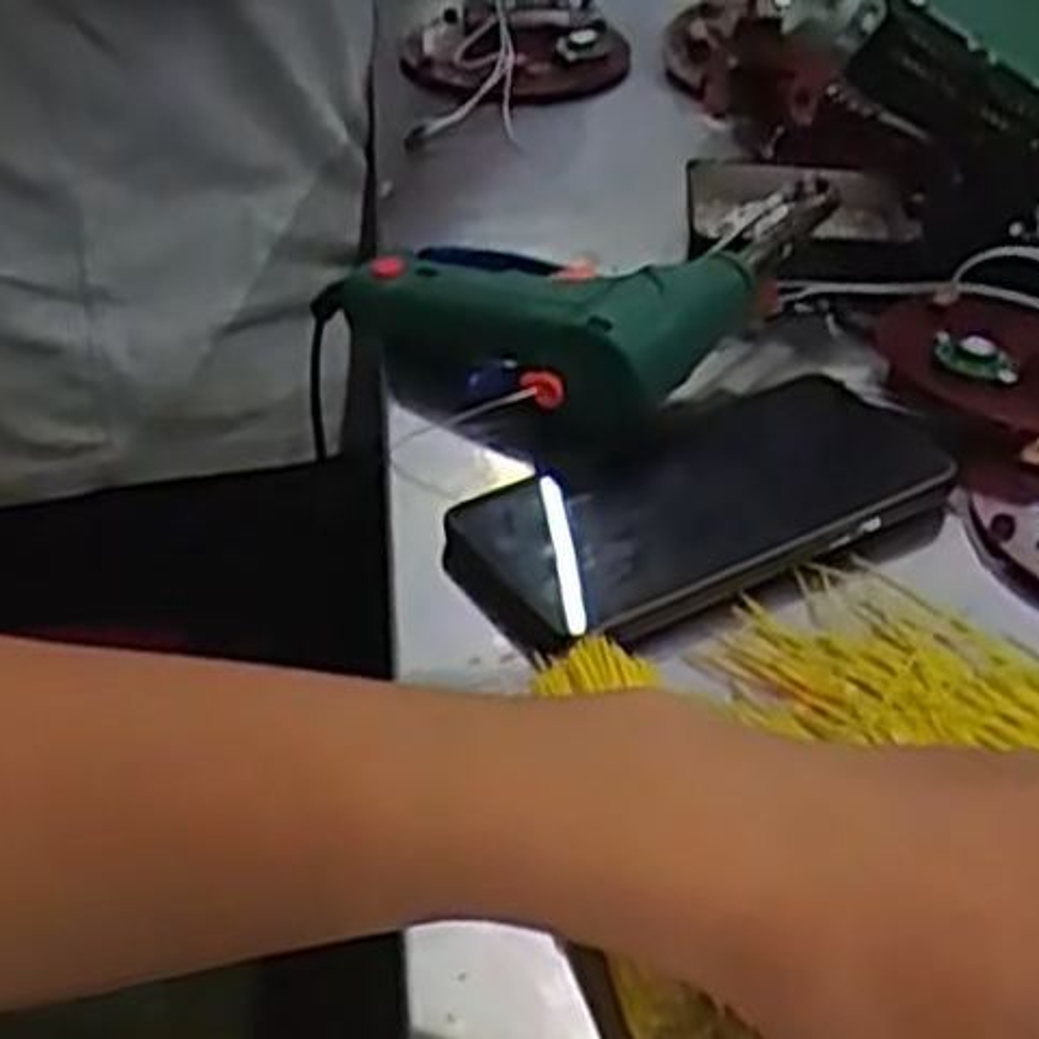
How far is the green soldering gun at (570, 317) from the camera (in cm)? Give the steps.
Opposite edges: (311, 307), (835, 211)
Actual span ≈ 20.6 cm
Span in pixels = √((835 − 311)² + (307 − 211)²) = 533 px
Focal length ≈ 1530 px
Depth = focal length × actual span / span in pixels = 1530 × 20.6 / 533 = 59.1 cm
